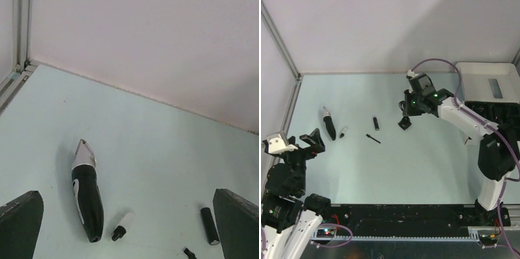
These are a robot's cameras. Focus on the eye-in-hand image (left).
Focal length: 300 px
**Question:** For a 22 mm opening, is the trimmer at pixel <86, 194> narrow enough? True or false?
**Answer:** false

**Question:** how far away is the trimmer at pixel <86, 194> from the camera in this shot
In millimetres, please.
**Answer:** It's about 461 mm away.

